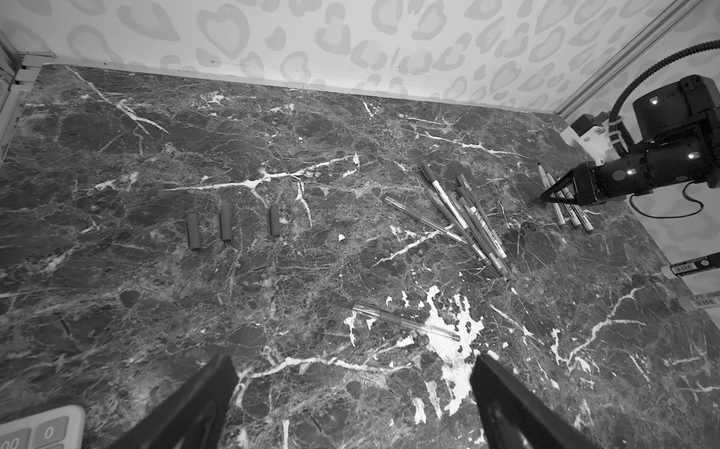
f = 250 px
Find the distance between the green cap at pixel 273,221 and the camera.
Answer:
32.8 centimetres
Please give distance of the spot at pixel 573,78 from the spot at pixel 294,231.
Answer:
82.2 centimetres
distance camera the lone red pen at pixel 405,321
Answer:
31.8 centimetres
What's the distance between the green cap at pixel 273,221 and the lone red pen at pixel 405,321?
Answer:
20.7 centimetres
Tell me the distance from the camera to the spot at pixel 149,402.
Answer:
22.6 centimetres
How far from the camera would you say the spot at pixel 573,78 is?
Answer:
66.0 centimetres
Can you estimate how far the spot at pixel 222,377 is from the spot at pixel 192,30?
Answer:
48.9 centimetres
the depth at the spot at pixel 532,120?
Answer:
66.3 centimetres
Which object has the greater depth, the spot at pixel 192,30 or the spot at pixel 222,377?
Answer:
the spot at pixel 192,30
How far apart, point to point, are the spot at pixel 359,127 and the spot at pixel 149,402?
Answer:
44.5 centimetres
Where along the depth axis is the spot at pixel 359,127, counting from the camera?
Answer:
46.6 centimetres
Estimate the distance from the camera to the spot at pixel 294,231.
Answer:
33.9 centimetres
